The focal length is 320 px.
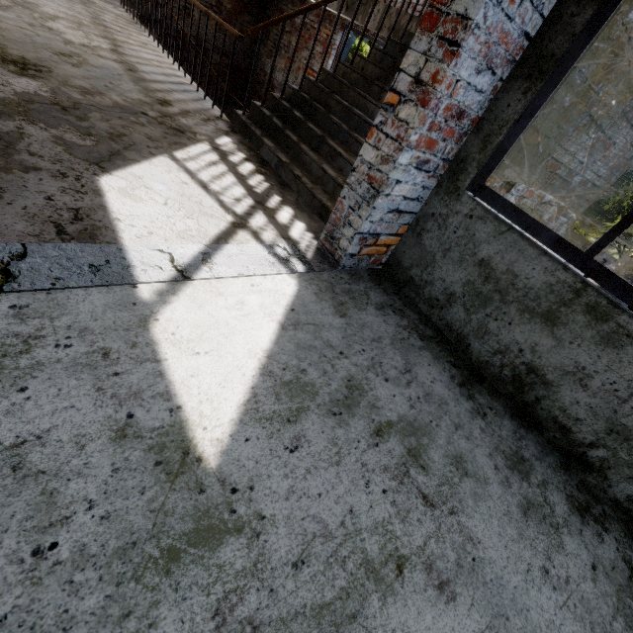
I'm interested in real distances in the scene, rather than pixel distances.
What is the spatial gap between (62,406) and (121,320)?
0.41m

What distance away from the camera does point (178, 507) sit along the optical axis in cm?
96

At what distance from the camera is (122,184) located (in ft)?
6.58

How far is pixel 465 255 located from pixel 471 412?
1.01 m

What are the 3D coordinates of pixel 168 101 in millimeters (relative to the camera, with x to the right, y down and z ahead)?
(-1598, -2324, 3420)

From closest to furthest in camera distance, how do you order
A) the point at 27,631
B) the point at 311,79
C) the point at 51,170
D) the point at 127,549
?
the point at 27,631
the point at 127,549
the point at 51,170
the point at 311,79

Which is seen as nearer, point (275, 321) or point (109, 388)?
point (109, 388)

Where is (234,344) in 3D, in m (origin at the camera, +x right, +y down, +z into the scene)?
(-0.38, 0.13, 1.48)

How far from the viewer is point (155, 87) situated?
11.7 ft

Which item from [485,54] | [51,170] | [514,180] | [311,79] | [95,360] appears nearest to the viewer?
[95,360]

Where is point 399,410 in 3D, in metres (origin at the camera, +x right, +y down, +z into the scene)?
(0.42, 0.48, 1.60)

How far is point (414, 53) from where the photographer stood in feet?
5.46

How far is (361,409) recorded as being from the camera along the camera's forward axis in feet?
4.96

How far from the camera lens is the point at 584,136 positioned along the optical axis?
2889 mm

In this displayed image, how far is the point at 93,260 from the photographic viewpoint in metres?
1.49

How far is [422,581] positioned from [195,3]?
18.5ft

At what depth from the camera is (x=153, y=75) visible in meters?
3.85

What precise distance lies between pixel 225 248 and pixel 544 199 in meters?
3.56

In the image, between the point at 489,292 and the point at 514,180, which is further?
the point at 514,180

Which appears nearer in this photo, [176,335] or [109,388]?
[109,388]

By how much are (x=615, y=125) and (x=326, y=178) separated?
2.85 metres

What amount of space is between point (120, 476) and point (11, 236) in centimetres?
121

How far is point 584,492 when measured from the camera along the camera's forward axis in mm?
1722
